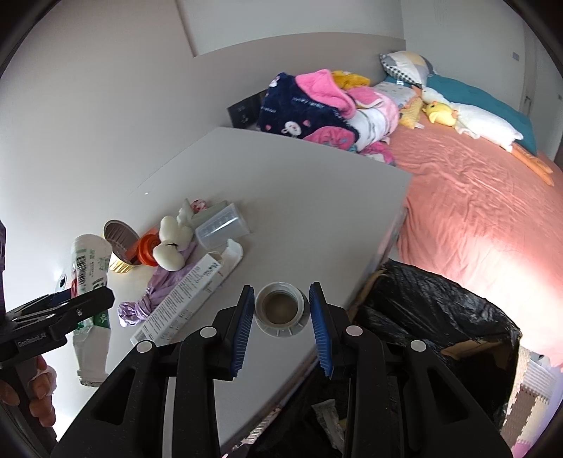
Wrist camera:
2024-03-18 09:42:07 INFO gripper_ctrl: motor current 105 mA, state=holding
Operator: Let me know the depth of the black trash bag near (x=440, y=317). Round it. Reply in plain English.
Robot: That's 28 cm.
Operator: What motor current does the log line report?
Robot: 105 mA
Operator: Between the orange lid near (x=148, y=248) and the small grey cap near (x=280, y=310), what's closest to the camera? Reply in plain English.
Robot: It looks like the small grey cap is nearer.
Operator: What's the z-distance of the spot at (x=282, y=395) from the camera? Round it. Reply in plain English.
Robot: Maybe 16 cm.
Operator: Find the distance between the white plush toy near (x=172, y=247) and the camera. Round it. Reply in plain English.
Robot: I'd say 24 cm.
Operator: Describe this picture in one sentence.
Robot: A gripper holds a small round silvery object above a grey table with assorted items on it, next to a bin lined with a black bag and a bed with pink covers.
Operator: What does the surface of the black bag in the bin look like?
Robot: It is shiny and wrinkled, with many creases.
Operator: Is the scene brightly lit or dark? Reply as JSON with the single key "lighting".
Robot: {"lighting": "bright"}
